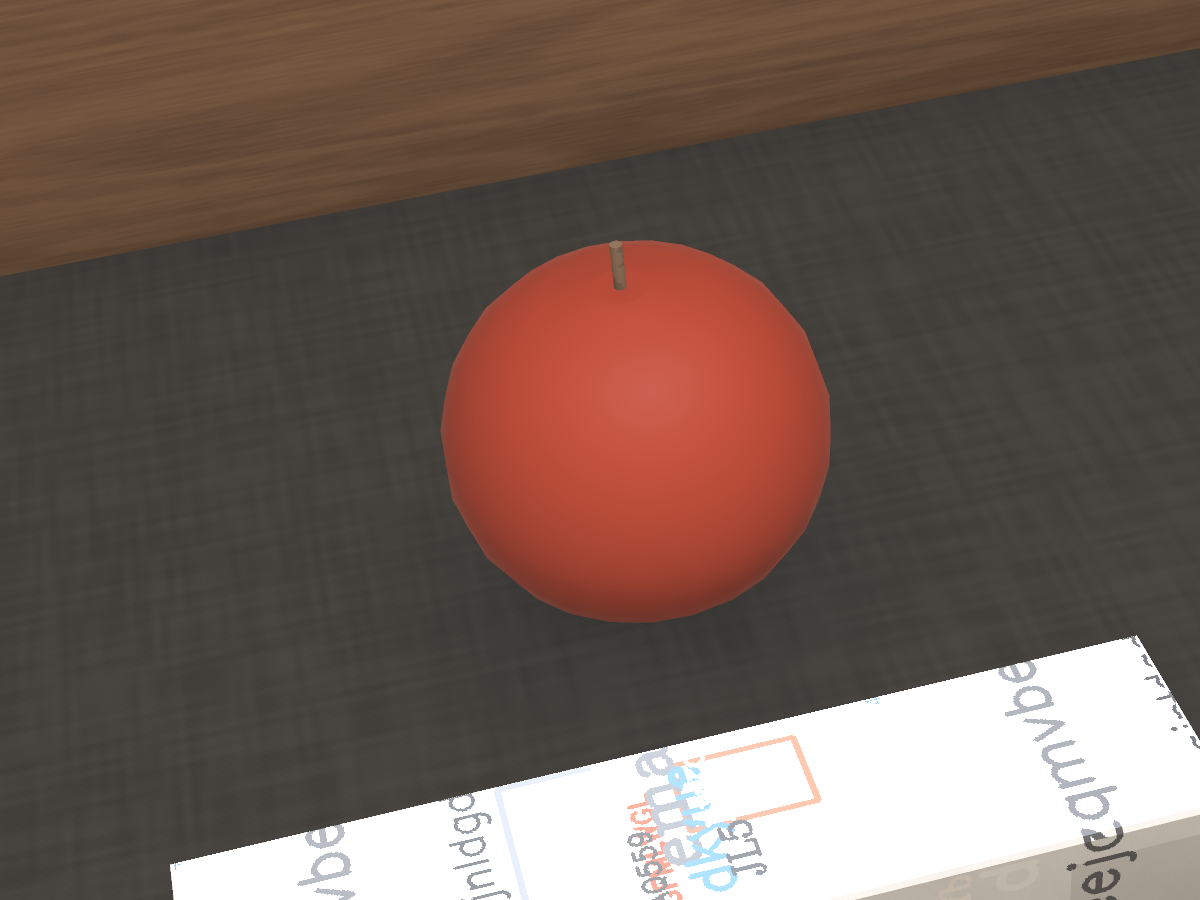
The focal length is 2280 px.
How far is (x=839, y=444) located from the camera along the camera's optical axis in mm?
523

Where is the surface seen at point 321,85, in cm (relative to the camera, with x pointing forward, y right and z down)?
(59.9, -7.3, -9.6)

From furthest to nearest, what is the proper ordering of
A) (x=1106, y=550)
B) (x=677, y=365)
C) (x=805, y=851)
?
(x=1106, y=550)
(x=677, y=365)
(x=805, y=851)

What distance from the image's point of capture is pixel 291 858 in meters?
0.39

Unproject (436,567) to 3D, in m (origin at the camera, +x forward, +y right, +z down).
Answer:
(0.504, -0.036, 0.026)

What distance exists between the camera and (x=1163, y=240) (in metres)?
0.57

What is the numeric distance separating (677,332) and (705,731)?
81mm

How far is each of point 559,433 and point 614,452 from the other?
0.01 metres

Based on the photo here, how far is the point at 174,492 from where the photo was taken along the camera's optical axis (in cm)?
53.3

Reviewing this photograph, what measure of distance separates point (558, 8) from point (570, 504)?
203mm

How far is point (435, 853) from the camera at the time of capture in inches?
15.41

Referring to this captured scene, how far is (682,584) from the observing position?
45.0 cm

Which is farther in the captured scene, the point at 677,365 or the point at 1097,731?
the point at 677,365

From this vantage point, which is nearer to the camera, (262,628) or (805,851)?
(805,851)

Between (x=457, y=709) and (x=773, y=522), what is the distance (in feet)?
0.25

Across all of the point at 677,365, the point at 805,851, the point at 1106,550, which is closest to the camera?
the point at 805,851

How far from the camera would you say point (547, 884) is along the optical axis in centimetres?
38.4

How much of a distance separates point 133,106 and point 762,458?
0.760ft

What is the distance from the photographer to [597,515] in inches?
17.29

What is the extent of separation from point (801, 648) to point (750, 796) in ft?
0.27

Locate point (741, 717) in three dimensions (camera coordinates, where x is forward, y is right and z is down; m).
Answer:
(0.461, 0.029, 0.054)

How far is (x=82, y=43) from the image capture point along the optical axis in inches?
22.77

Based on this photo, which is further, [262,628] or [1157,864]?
[262,628]
